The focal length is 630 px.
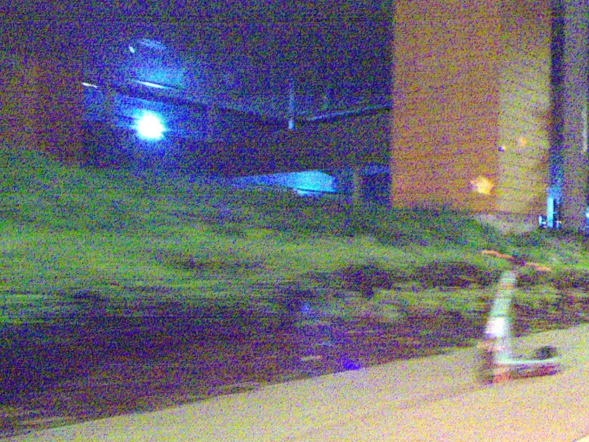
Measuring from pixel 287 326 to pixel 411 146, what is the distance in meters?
12.1

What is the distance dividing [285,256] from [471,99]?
1132cm

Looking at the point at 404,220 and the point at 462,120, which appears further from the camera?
the point at 462,120

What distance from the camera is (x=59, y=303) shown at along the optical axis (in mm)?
4831

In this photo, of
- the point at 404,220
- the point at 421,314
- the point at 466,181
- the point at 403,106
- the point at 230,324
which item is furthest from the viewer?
the point at 403,106

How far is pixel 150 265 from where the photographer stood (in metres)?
5.66

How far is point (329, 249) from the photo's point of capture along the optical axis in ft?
30.8

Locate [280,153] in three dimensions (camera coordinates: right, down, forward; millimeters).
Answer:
(-1010, -4354, 42310)

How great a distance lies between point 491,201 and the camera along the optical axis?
16.6 metres

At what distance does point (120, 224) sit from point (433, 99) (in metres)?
11.9

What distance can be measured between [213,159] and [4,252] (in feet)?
140

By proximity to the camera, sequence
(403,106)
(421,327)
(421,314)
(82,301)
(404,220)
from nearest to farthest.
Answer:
(82,301)
(421,327)
(421,314)
(404,220)
(403,106)

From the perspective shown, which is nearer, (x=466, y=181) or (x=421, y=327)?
(x=421, y=327)

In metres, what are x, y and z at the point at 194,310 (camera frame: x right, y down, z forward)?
(-1.00, 0.86, 6.16)

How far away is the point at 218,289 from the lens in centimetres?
607

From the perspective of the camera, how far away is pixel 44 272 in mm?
4937

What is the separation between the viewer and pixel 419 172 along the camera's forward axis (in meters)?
18.1

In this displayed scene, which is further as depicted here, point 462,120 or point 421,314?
point 462,120

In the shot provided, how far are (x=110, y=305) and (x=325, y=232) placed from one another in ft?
22.2

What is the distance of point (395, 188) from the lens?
18.6 m

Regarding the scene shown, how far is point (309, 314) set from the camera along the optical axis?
7469 mm

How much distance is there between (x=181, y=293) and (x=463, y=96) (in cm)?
1313

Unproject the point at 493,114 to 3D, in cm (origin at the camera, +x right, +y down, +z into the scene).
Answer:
(502, -260, 1666)
